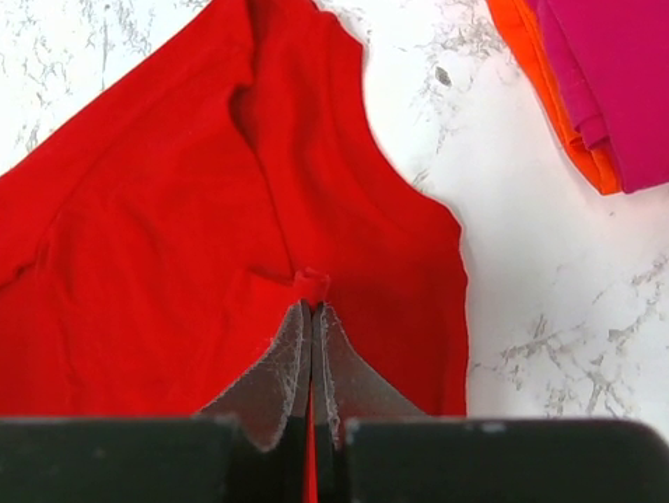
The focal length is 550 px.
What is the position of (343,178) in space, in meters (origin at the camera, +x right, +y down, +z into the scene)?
(0.005, -0.038, 0.287)

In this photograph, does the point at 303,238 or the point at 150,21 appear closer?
the point at 303,238

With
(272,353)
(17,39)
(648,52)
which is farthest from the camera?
(17,39)

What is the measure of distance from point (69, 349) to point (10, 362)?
0.054 metres

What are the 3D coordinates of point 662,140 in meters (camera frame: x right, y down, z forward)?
(0.112, -0.038, 0.187)

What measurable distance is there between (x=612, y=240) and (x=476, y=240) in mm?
56

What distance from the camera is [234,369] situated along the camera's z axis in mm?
276

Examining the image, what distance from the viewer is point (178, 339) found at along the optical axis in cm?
30.2

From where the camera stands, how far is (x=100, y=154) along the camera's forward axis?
1.208 feet

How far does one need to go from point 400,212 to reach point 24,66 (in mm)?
369

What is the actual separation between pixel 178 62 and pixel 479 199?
22.0 centimetres

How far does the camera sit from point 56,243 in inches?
14.26

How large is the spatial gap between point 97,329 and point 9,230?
0.123m

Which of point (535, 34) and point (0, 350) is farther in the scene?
point (0, 350)

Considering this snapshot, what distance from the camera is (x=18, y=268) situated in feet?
1.222

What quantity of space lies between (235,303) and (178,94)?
0.498 ft

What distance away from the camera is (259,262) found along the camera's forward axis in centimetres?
29.0

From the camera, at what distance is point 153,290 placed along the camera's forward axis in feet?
1.044

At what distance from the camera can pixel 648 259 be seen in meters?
0.225

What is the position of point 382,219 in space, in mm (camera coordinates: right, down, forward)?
(24, -16, 272)

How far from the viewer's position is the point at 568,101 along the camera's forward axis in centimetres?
21.1

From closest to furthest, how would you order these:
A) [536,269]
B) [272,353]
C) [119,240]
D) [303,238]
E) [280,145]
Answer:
[272,353] → [536,269] → [303,238] → [280,145] → [119,240]

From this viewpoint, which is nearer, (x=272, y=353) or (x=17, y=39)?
(x=272, y=353)
